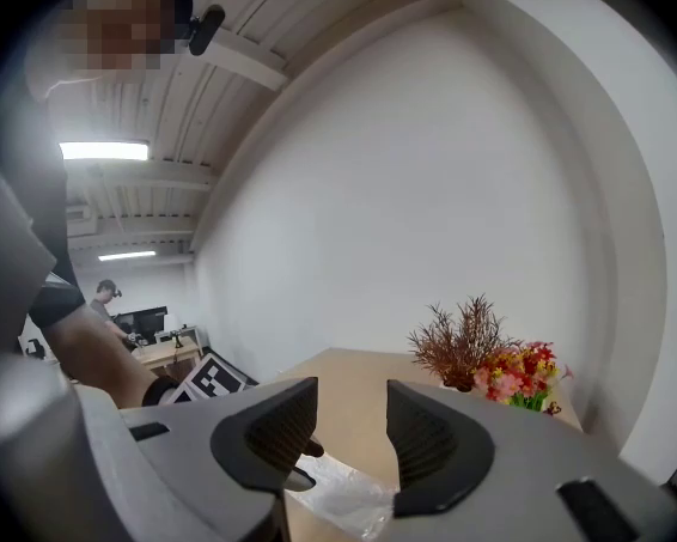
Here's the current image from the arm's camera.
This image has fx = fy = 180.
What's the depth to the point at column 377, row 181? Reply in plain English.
The depth is 31.9 inches.

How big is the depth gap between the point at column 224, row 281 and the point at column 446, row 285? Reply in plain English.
By about 58.9 inches.

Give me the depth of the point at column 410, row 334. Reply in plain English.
Roughly 28.5 inches.

